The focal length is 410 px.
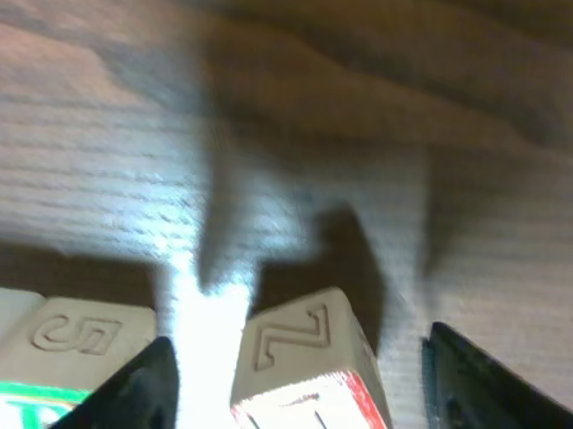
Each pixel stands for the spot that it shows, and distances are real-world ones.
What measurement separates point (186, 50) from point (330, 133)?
0.120ft

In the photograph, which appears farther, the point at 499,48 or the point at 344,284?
the point at 344,284

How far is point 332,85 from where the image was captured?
91 millimetres

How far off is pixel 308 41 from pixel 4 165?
78 millimetres

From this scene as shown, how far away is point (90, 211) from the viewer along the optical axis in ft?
0.34

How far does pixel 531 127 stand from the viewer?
9.3 cm

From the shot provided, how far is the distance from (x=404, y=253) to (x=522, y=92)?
0.151ft

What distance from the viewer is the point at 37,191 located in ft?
0.34

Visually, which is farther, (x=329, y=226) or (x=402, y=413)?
(x=402, y=413)

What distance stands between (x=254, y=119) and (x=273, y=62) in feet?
0.04

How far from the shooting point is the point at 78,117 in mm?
95

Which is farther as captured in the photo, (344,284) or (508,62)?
(344,284)

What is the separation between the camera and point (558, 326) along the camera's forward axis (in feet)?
0.37

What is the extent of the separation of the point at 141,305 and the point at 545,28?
0.386 feet

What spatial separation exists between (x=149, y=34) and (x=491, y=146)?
3.16 inches

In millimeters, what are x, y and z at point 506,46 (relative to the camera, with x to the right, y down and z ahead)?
(47, -36, 87)

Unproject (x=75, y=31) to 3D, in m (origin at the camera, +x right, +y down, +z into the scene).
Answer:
(-0.045, -0.039, 0.088)

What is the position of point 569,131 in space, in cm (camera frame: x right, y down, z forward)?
(6.5, -1.9, 9.3)

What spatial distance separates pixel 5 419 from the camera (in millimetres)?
89

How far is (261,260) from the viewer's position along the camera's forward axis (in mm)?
108

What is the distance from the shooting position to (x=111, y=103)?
93 mm
